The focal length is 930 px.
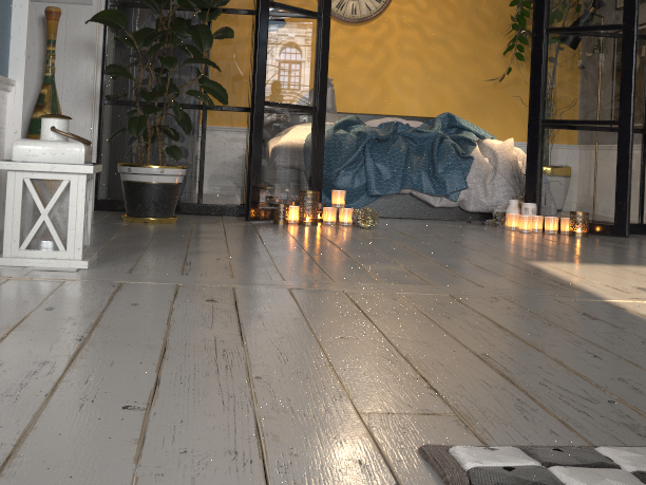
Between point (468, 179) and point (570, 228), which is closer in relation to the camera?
point (570, 228)

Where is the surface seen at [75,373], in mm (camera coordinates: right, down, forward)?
(-421, 221, 1613)

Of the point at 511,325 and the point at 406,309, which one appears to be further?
the point at 406,309

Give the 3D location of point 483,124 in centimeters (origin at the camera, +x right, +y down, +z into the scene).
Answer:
(145, -106, 838)

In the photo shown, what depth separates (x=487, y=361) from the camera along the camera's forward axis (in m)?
1.89

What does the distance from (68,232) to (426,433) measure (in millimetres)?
1811

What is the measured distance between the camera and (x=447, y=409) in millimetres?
1528

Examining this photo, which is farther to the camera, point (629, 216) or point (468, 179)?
point (468, 179)

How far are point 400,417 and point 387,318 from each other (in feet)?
2.82

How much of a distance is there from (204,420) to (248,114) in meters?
4.23

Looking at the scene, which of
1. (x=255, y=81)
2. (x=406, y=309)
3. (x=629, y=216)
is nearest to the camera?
(x=406, y=309)

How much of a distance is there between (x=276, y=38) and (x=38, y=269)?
268cm

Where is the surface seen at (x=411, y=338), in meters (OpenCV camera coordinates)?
(0.19, 0.21, 2.09)

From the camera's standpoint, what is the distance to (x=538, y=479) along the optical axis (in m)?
1.13

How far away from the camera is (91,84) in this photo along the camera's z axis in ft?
17.1

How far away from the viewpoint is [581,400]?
1.63 meters

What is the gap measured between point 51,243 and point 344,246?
1471 millimetres

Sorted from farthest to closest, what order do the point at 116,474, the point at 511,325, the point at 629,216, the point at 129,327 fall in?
the point at 629,216, the point at 511,325, the point at 129,327, the point at 116,474

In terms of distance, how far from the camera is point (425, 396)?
1597mm

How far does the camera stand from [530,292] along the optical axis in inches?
116

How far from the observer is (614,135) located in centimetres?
539

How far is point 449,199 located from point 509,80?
274 centimetres

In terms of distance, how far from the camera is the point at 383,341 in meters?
2.04
